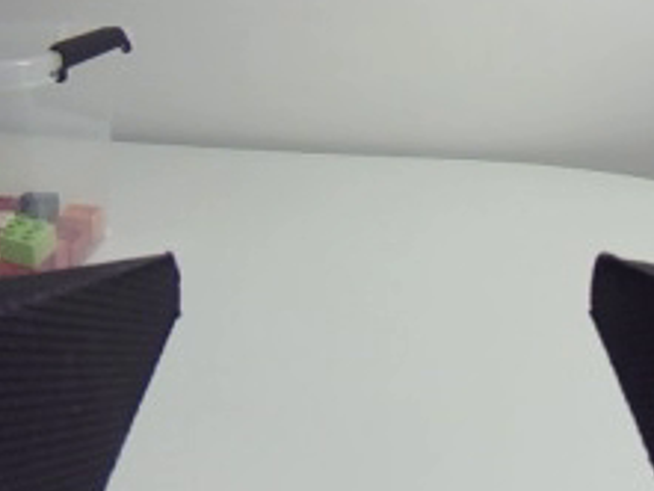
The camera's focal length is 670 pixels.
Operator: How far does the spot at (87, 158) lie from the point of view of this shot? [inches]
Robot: 19.4 inches
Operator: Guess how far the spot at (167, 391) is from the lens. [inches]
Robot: 15.1 inches
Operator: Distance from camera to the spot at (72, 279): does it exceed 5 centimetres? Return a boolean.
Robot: true
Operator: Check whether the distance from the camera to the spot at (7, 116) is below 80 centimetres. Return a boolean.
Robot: true
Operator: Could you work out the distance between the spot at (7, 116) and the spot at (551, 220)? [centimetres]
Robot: 48.2 centimetres
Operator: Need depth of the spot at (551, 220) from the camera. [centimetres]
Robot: 62.2 centimetres
